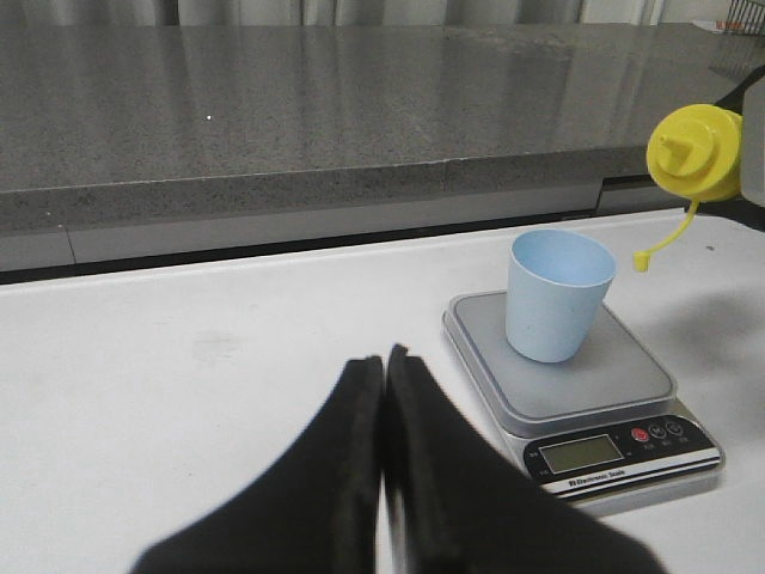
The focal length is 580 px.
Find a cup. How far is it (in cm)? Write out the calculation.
Location: (562, 272)
Edges: (548, 361), (567, 231)
Span in the image = √((567 − 548)² + (361 − 231)²) = 131 px
Actual span ≈ 10.0 cm
Depth = focal length × actual span / span in the image = 580 × 10.0 / 131 = 44.3 cm
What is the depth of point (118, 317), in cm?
52.5
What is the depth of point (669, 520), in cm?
38.6
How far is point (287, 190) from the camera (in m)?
0.58
